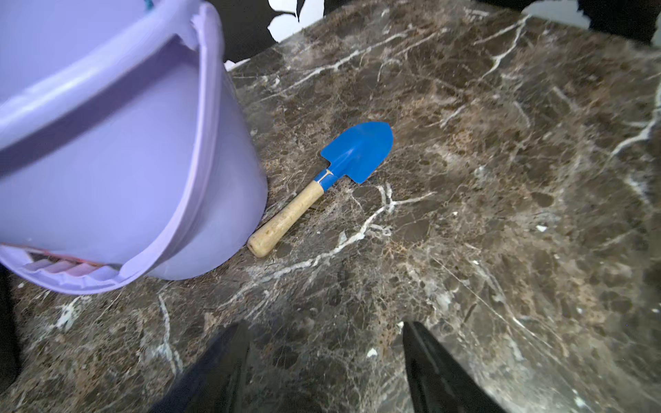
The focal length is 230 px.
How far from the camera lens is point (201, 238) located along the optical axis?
0.598ft

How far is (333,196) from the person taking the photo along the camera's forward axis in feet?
0.826

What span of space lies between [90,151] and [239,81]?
34.6 centimetres

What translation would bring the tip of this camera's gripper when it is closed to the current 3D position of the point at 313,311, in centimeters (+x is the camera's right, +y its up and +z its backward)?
(-1.0, -3.8, -10.1)

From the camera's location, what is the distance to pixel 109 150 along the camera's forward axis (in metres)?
0.102

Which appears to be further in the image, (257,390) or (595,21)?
(595,21)

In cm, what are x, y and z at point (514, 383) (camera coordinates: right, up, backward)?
(12.8, -11.6, -15.5)

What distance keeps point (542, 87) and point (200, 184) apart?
39.3cm

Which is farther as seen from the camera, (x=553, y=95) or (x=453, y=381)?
(x=553, y=95)

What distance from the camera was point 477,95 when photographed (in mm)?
297

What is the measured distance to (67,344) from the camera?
0.213 meters

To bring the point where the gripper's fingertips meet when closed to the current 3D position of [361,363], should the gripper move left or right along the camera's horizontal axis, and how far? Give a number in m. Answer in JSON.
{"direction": "right", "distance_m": 0.027}

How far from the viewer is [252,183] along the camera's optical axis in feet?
0.726

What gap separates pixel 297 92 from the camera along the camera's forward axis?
1.169ft

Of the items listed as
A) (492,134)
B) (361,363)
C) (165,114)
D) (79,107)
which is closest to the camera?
(79,107)

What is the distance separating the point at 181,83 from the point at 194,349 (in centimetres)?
19.3

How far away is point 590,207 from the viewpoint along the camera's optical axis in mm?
206

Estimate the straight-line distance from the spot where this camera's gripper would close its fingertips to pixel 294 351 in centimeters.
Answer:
11.0

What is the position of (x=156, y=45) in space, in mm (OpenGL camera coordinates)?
(-69, 60, -96)

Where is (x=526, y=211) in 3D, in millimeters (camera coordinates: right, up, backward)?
(186, -10, -213)

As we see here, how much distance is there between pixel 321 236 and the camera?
23.0 centimetres

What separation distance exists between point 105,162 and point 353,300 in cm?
18.0

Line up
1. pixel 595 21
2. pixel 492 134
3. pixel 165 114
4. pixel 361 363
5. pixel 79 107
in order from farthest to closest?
1. pixel 595 21
2. pixel 492 134
3. pixel 361 363
4. pixel 165 114
5. pixel 79 107

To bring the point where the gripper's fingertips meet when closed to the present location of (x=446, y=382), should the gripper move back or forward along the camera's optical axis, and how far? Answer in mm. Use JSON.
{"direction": "back", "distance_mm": 31}

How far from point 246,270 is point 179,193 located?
108 millimetres

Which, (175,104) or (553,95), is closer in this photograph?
(175,104)

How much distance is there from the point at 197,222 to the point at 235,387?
11.4 cm
